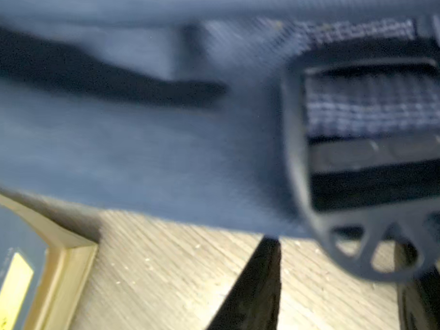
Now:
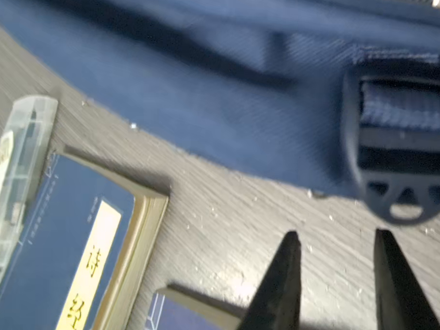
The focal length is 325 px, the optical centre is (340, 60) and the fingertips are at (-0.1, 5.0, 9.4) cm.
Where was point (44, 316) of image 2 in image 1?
out of view
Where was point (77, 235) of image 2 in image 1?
out of view
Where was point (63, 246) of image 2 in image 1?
out of view
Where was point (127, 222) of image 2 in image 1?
[37, 281]
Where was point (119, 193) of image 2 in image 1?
[34, 242]
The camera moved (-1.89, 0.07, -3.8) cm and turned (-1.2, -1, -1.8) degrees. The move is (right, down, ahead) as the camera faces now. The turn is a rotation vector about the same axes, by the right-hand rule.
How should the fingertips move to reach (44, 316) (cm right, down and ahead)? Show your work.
Match in image 1: out of view, so can't triangulate
Depth ≈ 22.2 cm
Right of the camera ≈ -20.3 cm
Down from the camera ≈ 16.5 cm
Offset = (right, down, depth) − fingertips = (-20.3, 16.5, 22.2) − (-0.1, 5.0, 9.4) = (-20.2, 11.5, 12.8) cm
Between the fingers? no
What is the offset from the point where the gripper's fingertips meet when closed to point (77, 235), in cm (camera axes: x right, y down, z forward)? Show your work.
Match in image 1: out of view, so can't triangulate
Depth ≈ 23.4 cm
Right of the camera ≈ -19.0 cm
Down from the camera ≈ 11.8 cm
Offset = (right, down, depth) − fingertips = (-19.0, 11.8, 23.4) − (-0.1, 5.0, 9.4) = (-18.9, 6.8, 14.0) cm
Between the fingers? no
